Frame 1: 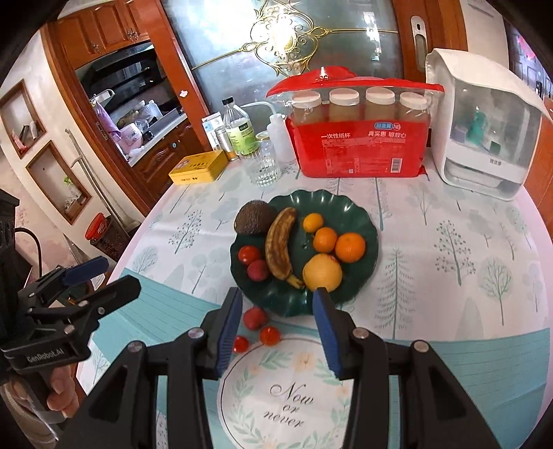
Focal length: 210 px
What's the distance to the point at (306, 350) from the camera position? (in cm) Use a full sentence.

Measured from the camera, the point at (306, 350) is 25.2 cm away.

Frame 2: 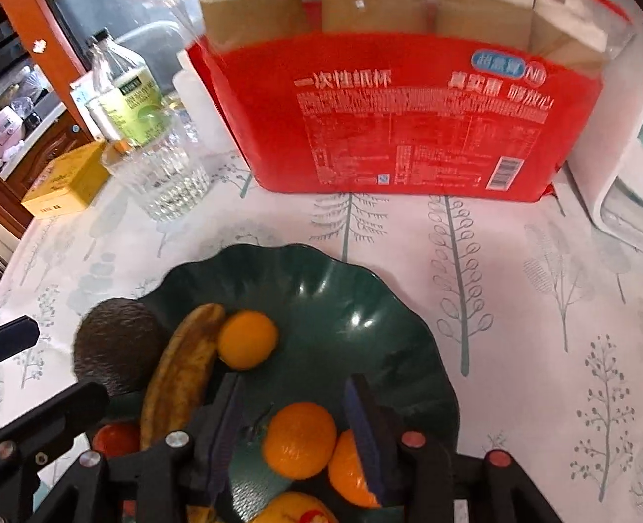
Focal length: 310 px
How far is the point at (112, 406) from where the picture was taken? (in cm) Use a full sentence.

Seen from the camera, the point at (112, 406) lies at a depth of 15.6 cm.

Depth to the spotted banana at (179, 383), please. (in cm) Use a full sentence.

From the viewpoint of this photo, the spotted banana at (179, 383) is 14.6 cm away.

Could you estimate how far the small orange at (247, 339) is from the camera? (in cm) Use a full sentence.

Seen from the camera, the small orange at (247, 339) lies at a depth of 16.4 cm.

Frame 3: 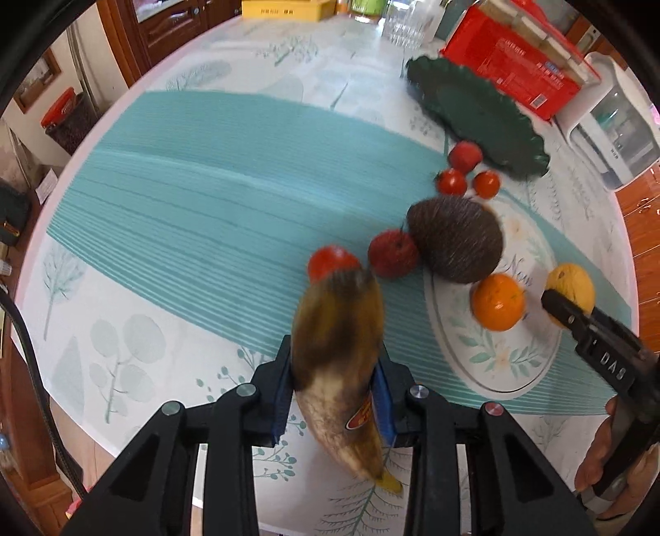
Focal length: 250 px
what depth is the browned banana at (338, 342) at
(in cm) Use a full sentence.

From the viewpoint of this photo, the browned banana at (338, 342) is 8.3 cm away.

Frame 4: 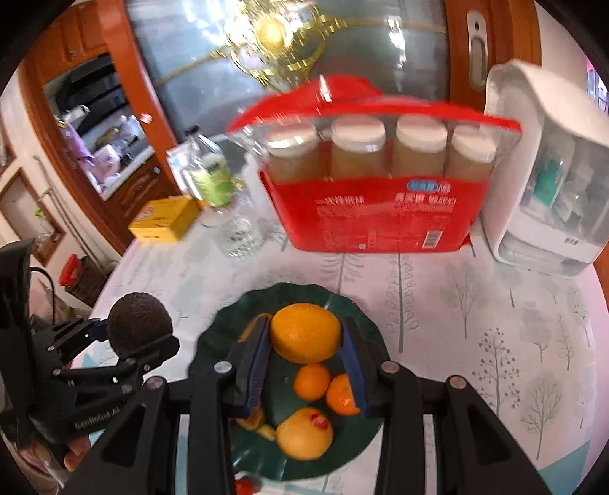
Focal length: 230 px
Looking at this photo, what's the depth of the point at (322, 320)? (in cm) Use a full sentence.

From the viewpoint of this photo, the point at (322, 320) is 10.8 cm away.

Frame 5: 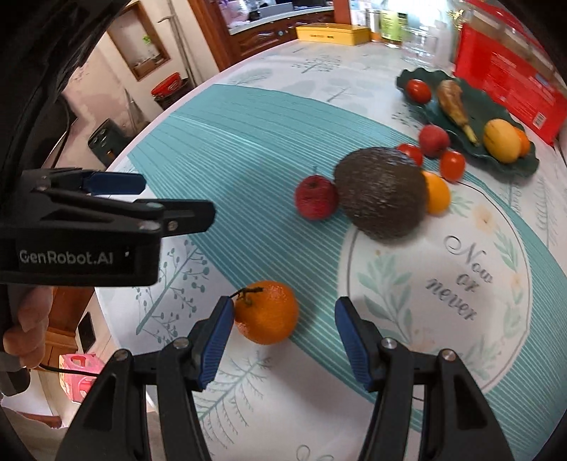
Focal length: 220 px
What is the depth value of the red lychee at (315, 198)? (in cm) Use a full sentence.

The red lychee at (315, 198) is at a depth of 14.7 cm.

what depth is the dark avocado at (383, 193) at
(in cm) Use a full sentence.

The dark avocado at (383, 193) sits 11.1 cm from the camera.

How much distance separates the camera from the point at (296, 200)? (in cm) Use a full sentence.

Seen from the camera, the point at (296, 200) lies at a depth of 15.8 cm.

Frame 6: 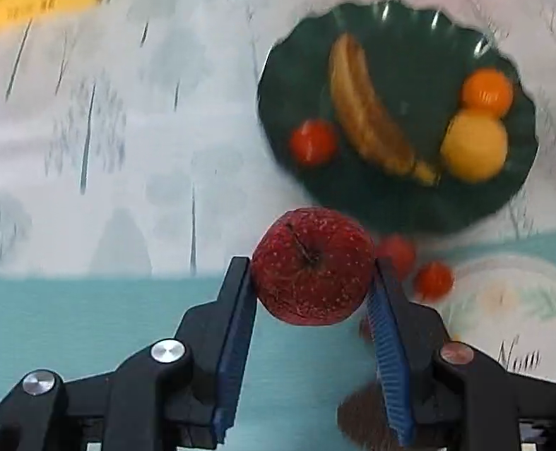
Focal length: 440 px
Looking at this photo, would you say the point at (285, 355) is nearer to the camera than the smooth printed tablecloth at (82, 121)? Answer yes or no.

Yes

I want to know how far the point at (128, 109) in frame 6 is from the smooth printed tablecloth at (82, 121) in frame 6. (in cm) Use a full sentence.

A string stretched from the point at (128, 109) in frame 6 to the smooth printed tablecloth at (82, 121) in frame 6 would measure 4.8 cm.

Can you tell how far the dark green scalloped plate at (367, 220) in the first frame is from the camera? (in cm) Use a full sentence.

The camera's distance to the dark green scalloped plate at (367, 220) in the first frame comes out to 32.6 cm.

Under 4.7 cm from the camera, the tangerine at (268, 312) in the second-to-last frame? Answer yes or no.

No

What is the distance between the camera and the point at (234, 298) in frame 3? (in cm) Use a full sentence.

The point at (234, 298) in frame 3 has a depth from the camera of 16.2 cm.

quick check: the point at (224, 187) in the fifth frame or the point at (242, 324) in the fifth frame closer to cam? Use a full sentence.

Between the point at (242, 324) in the fifth frame and the point at (224, 187) in the fifth frame, the nearer to the camera turns out to be the point at (242, 324) in the fifth frame.

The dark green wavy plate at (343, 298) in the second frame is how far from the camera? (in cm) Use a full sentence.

The camera is separated from the dark green wavy plate at (343, 298) in the second frame by 18.5 cm.

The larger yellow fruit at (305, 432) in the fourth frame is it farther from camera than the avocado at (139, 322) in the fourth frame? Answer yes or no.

Yes

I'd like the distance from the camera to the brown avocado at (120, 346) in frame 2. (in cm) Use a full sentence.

The distance between the lens and the brown avocado at (120, 346) in frame 2 is 13.8 cm.

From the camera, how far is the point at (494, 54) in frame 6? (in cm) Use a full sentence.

The point at (494, 54) in frame 6 has a depth from the camera of 35.0 cm.

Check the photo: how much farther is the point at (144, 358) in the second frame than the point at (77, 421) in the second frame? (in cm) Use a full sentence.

The distance from the camera to the point at (144, 358) in the second frame minus the distance to the point at (77, 421) in the second frame comes out to 7.8 cm.

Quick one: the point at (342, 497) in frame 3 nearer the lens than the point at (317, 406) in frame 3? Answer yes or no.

No

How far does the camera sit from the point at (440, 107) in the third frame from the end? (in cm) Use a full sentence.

Seen from the camera, the point at (440, 107) in the third frame from the end lies at a depth of 16.0 cm.

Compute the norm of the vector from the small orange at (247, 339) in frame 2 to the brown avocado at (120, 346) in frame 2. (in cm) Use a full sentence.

The small orange at (247, 339) in frame 2 and the brown avocado at (120, 346) in frame 2 sit about 7.6 cm from each other.

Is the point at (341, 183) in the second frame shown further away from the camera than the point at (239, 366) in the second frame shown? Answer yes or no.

Yes

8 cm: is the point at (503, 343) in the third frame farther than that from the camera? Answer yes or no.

Yes

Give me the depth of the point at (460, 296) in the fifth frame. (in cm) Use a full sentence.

The point at (460, 296) in the fifth frame lies at roughly 11.9 cm from the camera.

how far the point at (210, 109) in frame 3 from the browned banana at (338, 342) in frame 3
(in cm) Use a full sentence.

The segment joining the point at (210, 109) in frame 3 and the browned banana at (338, 342) in frame 3 has a length of 26.8 cm.

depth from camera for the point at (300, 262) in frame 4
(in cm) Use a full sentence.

The point at (300, 262) in frame 4 lies at roughly 35.5 cm from the camera.

